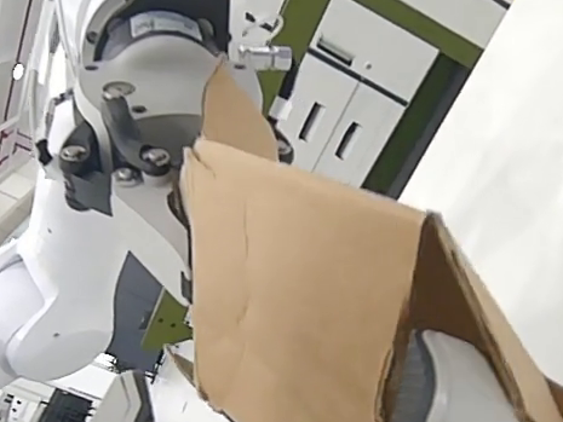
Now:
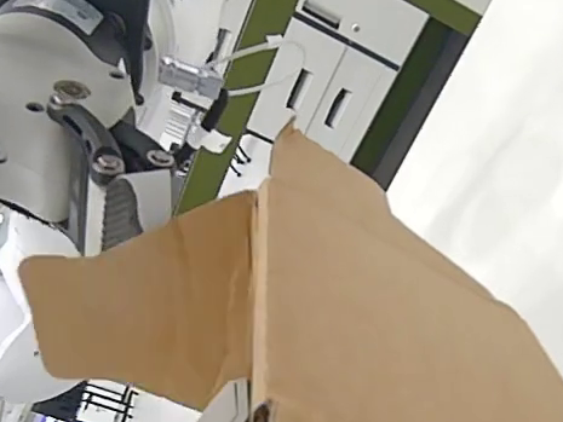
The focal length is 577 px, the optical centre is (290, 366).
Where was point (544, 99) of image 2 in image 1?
[545, 118]
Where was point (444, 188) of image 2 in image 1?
[447, 208]
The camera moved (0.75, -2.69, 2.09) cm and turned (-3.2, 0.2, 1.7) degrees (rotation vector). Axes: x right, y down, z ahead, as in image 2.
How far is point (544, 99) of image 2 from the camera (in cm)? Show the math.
In image 1: (545, 118)
Lens distortion: too large to triangulate
Estimated depth ~ 34.0 cm
